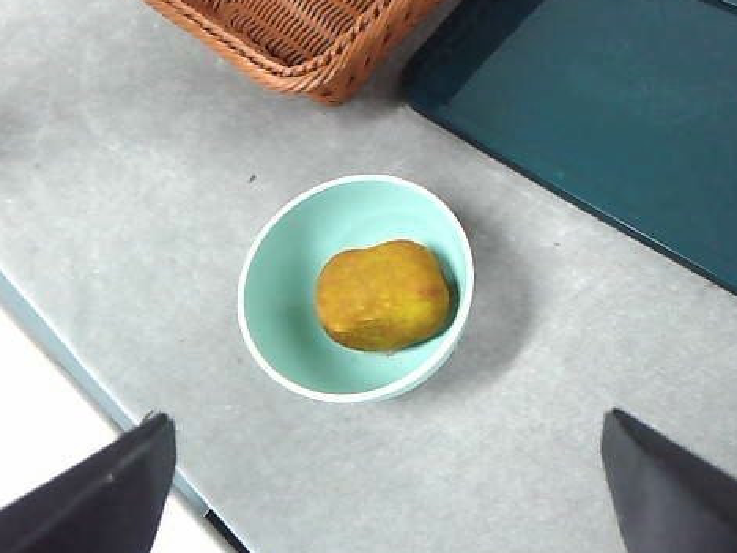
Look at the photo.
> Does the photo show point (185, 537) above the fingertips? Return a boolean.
false
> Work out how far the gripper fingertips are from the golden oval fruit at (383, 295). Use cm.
22.7 centimeters
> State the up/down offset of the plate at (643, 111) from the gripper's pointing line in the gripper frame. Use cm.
up: 0.7 centimeters
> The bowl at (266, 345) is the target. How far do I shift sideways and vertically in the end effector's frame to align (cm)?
left: 6.2 centimeters and down: 9.7 centimeters
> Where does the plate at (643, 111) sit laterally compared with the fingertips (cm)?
right: 14.4 centimeters
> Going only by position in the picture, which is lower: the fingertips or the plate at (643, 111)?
the fingertips
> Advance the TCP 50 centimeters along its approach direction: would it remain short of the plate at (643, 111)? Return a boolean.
false
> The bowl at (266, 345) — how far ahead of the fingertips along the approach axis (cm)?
21.6 centimeters
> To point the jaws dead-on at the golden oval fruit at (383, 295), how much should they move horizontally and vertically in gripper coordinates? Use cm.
left: 0.3 centimeters and down: 6.9 centimeters
